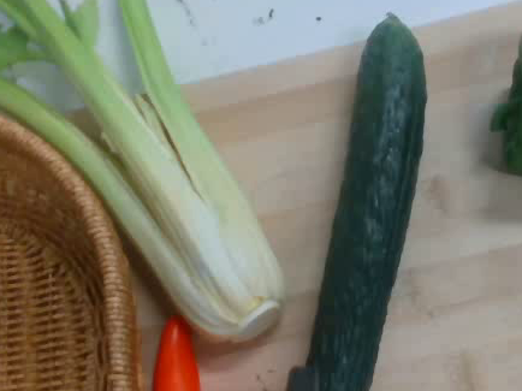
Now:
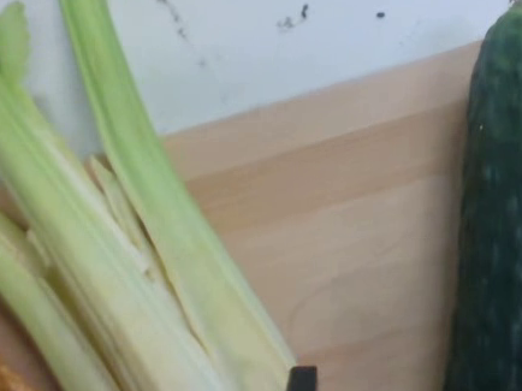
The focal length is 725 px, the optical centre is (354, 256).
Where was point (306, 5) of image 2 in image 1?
[272, 9]
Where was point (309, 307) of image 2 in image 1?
[263, 188]
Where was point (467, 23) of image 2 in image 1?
[369, 27]
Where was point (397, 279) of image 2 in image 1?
[315, 174]
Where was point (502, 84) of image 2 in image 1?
[374, 62]
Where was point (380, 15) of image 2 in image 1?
[318, 18]
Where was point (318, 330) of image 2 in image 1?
[267, 201]
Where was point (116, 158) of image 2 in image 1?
[152, 94]
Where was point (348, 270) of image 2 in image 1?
[287, 168]
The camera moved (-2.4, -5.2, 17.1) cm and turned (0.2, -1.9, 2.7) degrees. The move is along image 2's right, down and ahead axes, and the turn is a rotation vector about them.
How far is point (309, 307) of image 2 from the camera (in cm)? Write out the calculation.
In image 1: (263, 188)
Lens distortion: small
Corrected for the turn = (263, 188) rotated by (-0.2, 1.9, -2.7) degrees = (284, 195)
Parallax in y = 195 - 307 = -112 px
Pixels from centre = 195 - 256 = -61 px
Depth = (focal length × move down - pixels from centre × move ahead) / parallax = (725 × (-5.2) - (-61) × 17.1) / (-112) = (-3770 - (-1043.1)) / (-112) = -2726.9 / (-112) = 24.3 cm
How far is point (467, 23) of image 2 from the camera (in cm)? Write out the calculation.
In image 1: (369, 27)
Lens distortion: small
Corrected for the turn = (369, 27) rotated by (-0.2, 1.9, -2.7) degrees = (382, 29)
Parallax in x = 382 - 467 = -85 px
Pixels from centre = 382 - 354 = 28 px
Depth = (focal length × move right - pixels from centre × move ahead) / parallax = (725 × (-2.4) - 28 × 17.1) / (-85) = (-1740 - 478.8) / (-85) = -2218.8 / (-85) = 26.1 cm
